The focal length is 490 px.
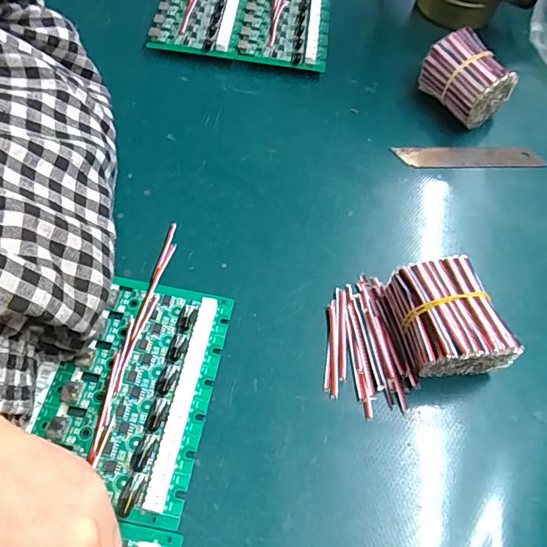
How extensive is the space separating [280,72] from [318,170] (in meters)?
0.095

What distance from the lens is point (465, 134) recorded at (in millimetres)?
331

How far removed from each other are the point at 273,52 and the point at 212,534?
0.308 metres

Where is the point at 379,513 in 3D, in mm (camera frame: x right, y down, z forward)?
(44, 101, 204)

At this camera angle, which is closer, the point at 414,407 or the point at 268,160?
the point at 414,407

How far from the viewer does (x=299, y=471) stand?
21.2 centimetres

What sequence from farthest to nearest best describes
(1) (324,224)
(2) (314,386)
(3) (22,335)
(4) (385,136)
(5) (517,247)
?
1. (5) (517,247)
2. (4) (385,136)
3. (1) (324,224)
4. (2) (314,386)
5. (3) (22,335)

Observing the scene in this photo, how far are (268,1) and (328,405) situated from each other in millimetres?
309

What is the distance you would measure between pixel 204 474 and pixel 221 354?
0.054 meters

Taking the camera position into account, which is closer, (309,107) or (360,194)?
(360,194)

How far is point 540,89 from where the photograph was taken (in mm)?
376

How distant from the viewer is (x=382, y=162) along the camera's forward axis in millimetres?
313

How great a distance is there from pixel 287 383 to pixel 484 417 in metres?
0.094

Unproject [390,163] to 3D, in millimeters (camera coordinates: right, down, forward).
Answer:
(75, -70, 313)

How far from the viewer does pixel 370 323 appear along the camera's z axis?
0.246 metres

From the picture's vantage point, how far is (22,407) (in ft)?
0.589

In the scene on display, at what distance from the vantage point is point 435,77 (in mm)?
328

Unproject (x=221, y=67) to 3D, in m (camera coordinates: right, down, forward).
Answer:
(-0.037, -0.146, 0.345)

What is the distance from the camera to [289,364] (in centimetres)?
23.7

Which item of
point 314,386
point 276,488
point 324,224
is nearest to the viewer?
point 276,488

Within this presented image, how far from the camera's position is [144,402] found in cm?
21.8

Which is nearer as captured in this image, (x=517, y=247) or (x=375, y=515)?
(x=375, y=515)

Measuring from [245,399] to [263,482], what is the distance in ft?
0.120
